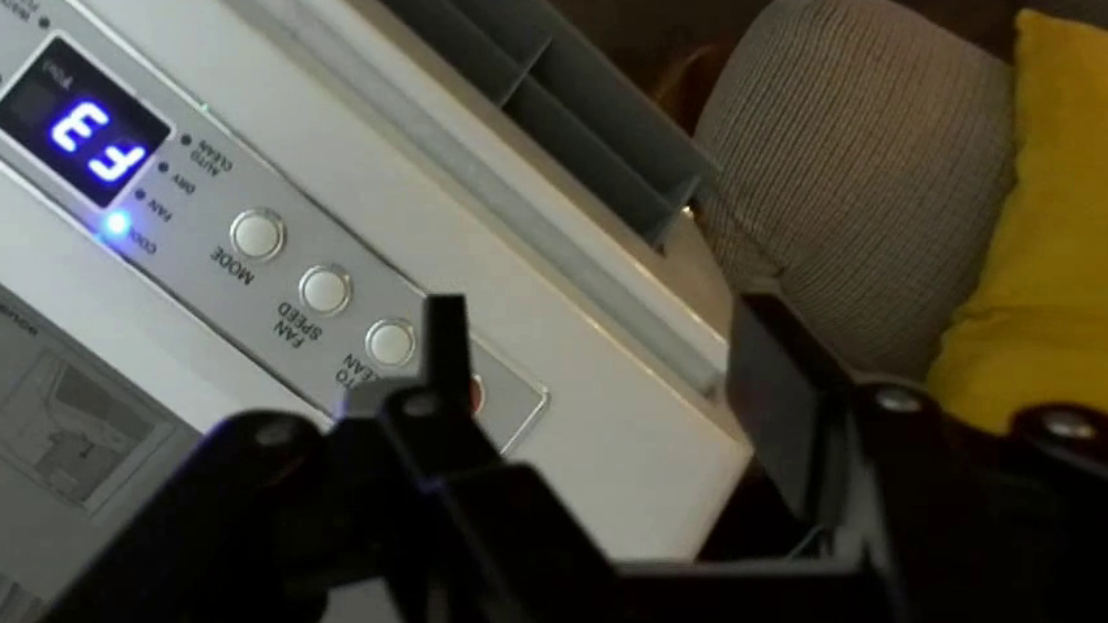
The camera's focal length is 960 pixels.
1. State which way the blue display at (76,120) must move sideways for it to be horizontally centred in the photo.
right
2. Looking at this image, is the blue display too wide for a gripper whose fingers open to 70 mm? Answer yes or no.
no
